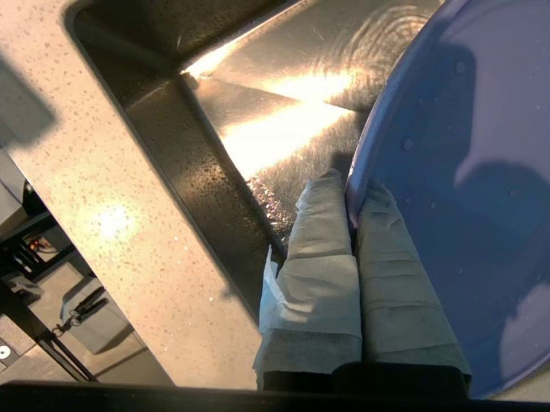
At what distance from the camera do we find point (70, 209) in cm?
33.5

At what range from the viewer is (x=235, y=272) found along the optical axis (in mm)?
363

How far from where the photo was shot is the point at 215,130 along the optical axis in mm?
537

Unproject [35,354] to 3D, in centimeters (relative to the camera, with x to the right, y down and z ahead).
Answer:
(-24.7, 15.4, 40.4)

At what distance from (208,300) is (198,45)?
0.339 metres

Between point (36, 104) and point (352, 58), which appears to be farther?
point (352, 58)

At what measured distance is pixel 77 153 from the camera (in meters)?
0.326

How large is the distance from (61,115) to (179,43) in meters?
0.198

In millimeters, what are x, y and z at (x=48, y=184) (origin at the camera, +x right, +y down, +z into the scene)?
(-192, -18, 333)

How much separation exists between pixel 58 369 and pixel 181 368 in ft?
0.485

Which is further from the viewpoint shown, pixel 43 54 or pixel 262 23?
pixel 262 23

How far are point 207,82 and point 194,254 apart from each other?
289 mm

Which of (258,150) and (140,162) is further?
(258,150)

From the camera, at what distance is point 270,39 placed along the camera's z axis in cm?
51.0

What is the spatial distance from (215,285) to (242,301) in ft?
0.094

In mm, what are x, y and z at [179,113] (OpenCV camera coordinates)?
(-123, -120, 493)

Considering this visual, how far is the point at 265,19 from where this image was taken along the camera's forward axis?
50.4 cm

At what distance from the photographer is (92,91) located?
317mm

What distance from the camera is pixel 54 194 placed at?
1.095 ft

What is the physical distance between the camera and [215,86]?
1.729 feet

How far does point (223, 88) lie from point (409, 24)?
272 millimetres
